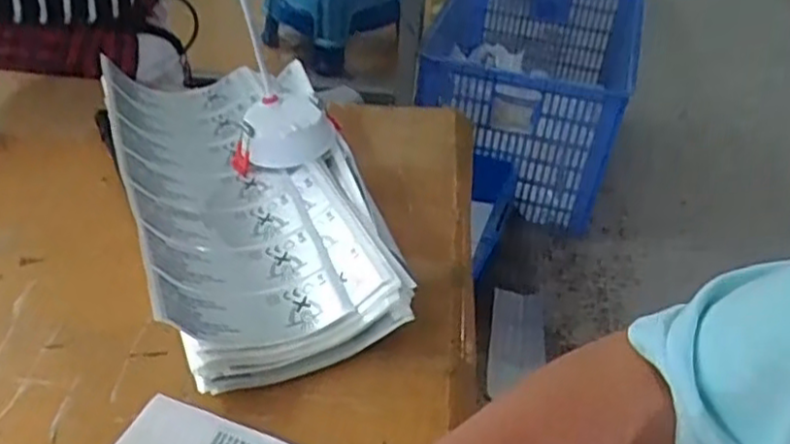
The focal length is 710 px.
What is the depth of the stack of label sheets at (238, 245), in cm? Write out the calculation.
Endpoints: (231, 71), (301, 375)
Actual size ≈ 22.3 cm
Size in the image = sqrt((301 - 231)^2 + (375 - 71)^2) = 312 px
Distance from the camera = focal length * actual size / size in the image = 710 * 22.3 / 312 = 50.7 cm
